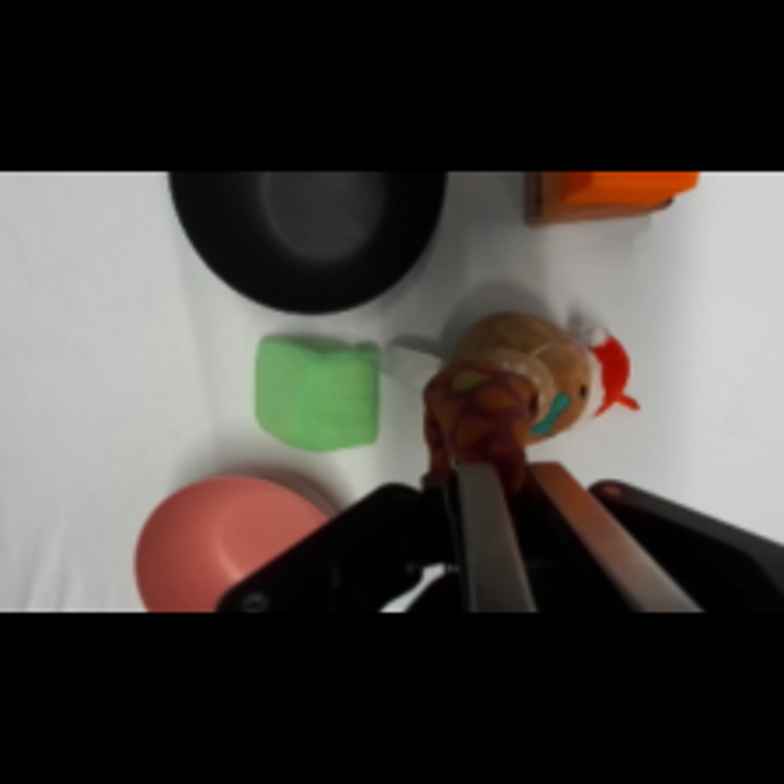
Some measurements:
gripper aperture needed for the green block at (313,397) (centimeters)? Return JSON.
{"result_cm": 9.5}
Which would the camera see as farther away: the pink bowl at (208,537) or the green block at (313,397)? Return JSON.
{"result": "pink bowl"}
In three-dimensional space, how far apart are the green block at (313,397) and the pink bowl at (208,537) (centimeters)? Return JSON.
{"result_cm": 17.9}
